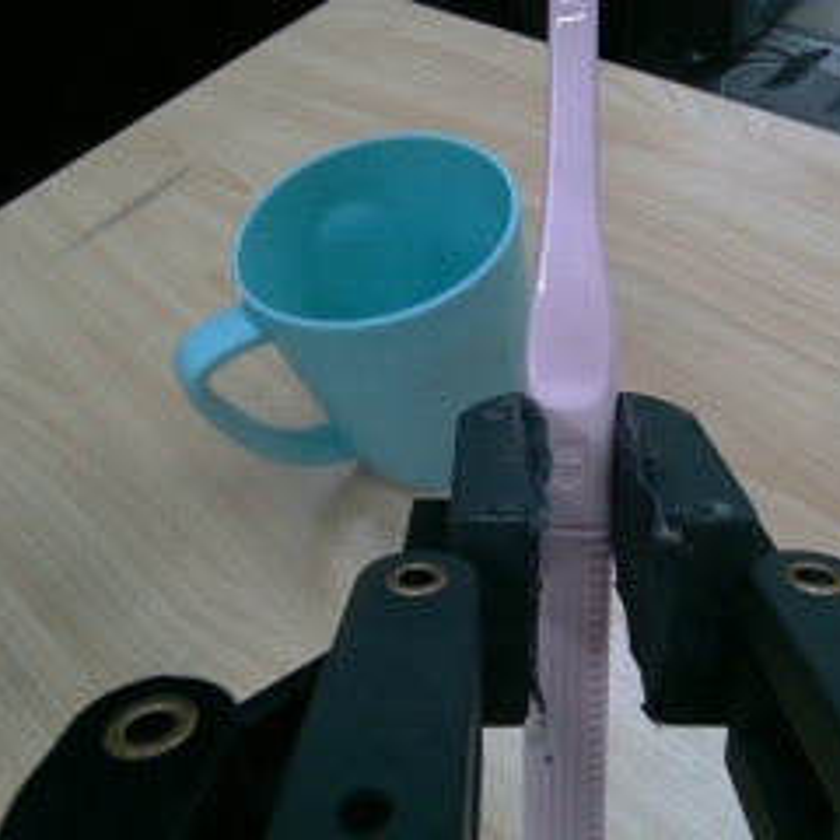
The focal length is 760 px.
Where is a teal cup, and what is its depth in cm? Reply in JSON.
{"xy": [379, 264], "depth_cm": 28.2}
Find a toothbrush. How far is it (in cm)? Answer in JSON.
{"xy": [568, 334], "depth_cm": 9.2}
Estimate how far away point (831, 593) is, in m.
0.068
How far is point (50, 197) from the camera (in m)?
0.437
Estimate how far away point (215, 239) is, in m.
0.394
